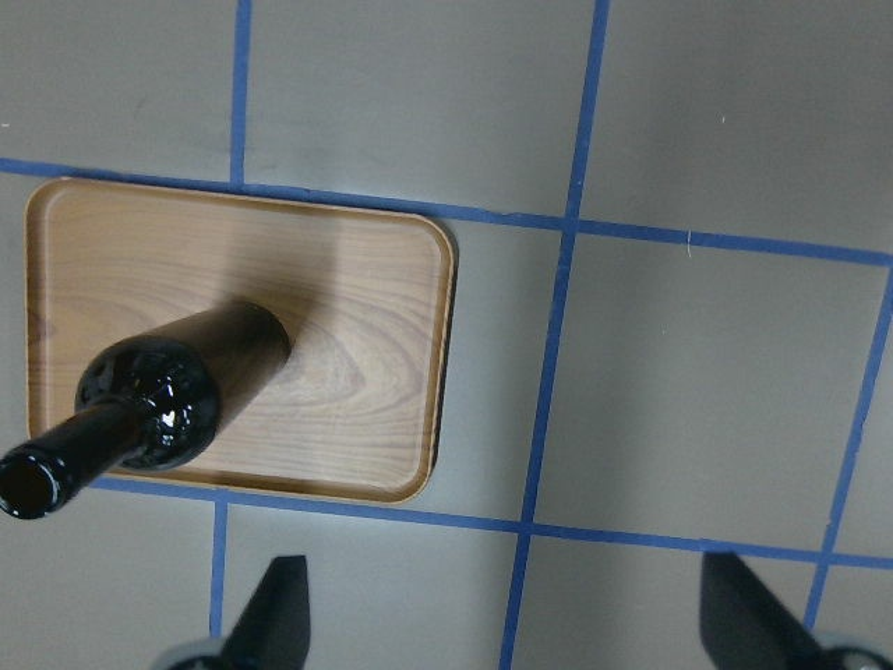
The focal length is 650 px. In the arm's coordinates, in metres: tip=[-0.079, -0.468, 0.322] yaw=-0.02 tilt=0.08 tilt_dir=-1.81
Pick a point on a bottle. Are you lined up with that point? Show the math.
Bottle: at (156, 397)
Spot straight below the gripper: (474, 332)
Gap right in the image ≈ -0.158 m
Gap up in the image ≈ 0.001 m
Image right, in the arm's axes = (cos(yaw), sin(yaw)) = (cos(-0.02), sin(-0.02)) = (1.000, -0.020)
Image up, in the arm's axes = (-sin(yaw), cos(yaw)) = (0.020, 1.000)
Move = gap right × image right + gap up × image up = -0.158 × (1.000, -0.020) + 0.001 × (0.020, 1.000) = (-0.158, 0.004) m
Goal = tip + move = (-0.079, -0.468) + (-0.158, 0.004) = (-0.237, -0.464) m
Distance to move = √((-0.158)² + 0.004²) = 0.158 m
Lined up (within 0.02 m)? 0.158 ≥ 0.02, so no
